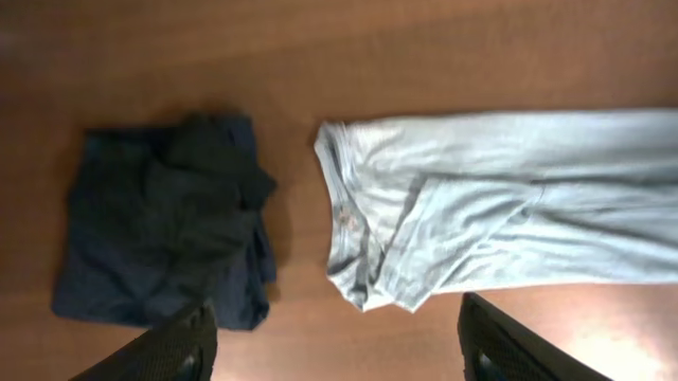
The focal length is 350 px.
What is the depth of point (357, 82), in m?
0.424
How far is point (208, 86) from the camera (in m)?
0.442
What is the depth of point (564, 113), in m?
0.399
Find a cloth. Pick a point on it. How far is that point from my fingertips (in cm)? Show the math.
Where the fingertips would meet: at (337, 313), depth ~ 9.5 cm
Cloth: at (493, 200), depth ~ 40.1 cm
Forward = object depth - fingertip depth = 40.1 - 9.5 = 30.6 cm
Right of the fingertips ~ 17.9 cm
Down from the fingertips ~ -2.3 cm
Straight-line distance = sqrt(forward**2 + right**2 + down**2) = sqrt(30.6**2 + 17.9**2 + (-2.3)**2) = 35.5 cm
